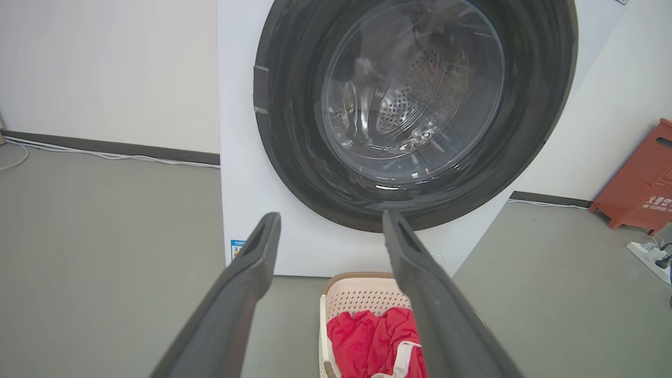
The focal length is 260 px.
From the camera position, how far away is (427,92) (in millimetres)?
463

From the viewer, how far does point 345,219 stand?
20.61 inches

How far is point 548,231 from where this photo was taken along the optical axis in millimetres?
1053

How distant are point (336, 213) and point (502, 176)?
1.058 feet

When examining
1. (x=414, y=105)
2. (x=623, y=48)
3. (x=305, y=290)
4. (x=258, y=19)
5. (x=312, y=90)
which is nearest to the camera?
(x=258, y=19)

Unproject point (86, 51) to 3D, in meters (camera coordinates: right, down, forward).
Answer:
(-0.755, -0.395, 0.756)

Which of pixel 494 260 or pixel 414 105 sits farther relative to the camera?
pixel 494 260

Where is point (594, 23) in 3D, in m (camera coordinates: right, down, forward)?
(0.417, -0.253, 0.396)

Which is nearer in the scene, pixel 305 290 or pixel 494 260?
pixel 305 290

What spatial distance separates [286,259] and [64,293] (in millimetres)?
486

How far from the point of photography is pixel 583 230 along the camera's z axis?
3.631ft

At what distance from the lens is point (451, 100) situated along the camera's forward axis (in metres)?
0.469

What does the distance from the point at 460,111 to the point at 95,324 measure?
832 mm

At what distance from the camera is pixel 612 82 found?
2.872ft

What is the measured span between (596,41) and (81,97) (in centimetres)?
135.5

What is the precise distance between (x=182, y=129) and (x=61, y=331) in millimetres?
662

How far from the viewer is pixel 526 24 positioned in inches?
13.85

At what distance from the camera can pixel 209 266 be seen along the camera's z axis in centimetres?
66.1

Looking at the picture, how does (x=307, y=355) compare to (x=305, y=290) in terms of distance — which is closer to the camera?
(x=307, y=355)

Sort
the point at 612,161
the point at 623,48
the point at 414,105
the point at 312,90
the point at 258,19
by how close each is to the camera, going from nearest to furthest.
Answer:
the point at 258,19 → the point at 312,90 → the point at 414,105 → the point at 623,48 → the point at 612,161

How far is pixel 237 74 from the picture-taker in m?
0.381

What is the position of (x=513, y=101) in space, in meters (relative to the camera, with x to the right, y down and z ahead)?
(0.288, -0.130, 0.416)

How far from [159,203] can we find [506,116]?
0.940 metres
